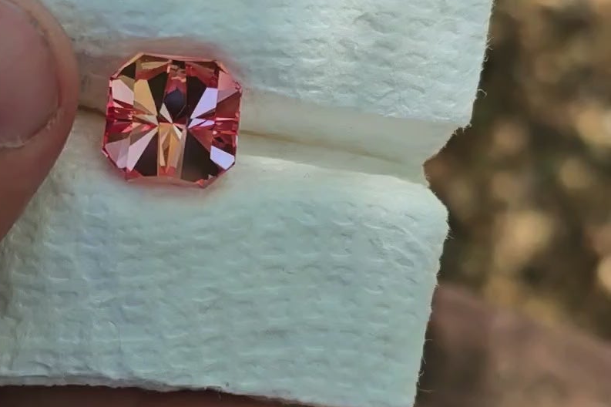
Input: Estimate the faceted gemstone at (x=172, y=119)'s real width, not how big it looks in the image.
Output: About 0.013 metres
Input: Along the viewing direction, how far away is the faceted gemstone at (x=172, y=119)?
Output: About 0.150 metres
